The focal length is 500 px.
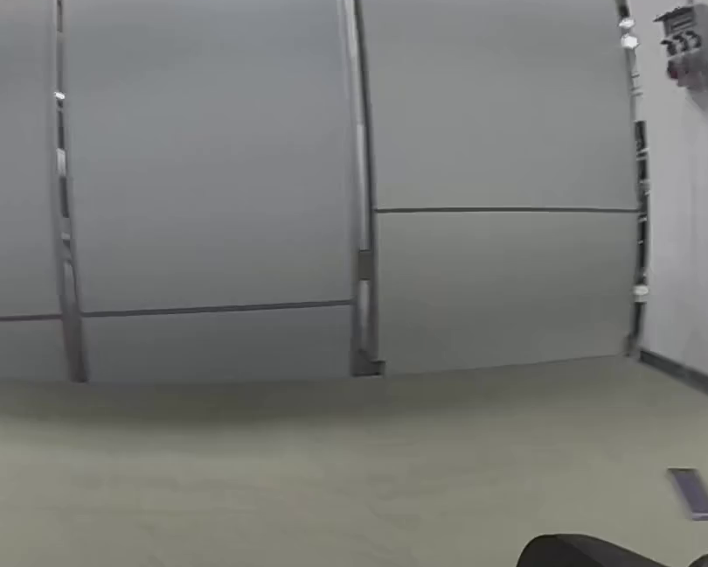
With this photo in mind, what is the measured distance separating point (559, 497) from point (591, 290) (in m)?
1.37

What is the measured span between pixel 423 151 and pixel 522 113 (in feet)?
1.44

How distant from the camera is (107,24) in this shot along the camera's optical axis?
140.6 centimetres

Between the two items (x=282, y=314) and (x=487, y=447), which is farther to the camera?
(x=282, y=314)

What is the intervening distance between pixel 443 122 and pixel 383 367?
0.88 meters

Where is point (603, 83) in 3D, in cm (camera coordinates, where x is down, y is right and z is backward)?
(-80.1, 106.0, -181.9)

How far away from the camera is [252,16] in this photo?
1513mm

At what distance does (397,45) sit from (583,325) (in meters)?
1.28

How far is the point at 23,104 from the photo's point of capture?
1369 millimetres

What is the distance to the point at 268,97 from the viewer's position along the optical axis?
156.2 centimetres

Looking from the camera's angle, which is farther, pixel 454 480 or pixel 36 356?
pixel 36 356

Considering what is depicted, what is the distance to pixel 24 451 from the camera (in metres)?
0.78

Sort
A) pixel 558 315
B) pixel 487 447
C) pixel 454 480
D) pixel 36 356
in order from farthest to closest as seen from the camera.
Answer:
pixel 558 315
pixel 36 356
pixel 487 447
pixel 454 480

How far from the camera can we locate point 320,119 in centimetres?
160.7

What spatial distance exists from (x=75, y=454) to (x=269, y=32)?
1414mm

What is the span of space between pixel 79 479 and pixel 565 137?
191.6 cm

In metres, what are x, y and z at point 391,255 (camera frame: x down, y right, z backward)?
(-0.093, 0.128, -1.703)

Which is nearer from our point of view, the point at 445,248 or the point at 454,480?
the point at 454,480

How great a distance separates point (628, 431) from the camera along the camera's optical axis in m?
0.95

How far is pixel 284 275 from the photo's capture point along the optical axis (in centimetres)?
165.1

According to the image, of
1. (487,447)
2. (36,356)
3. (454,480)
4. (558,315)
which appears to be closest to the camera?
(454,480)

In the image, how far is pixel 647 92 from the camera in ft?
7.94

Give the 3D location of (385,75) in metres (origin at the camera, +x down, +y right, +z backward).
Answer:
(-0.704, 0.132, -1.620)
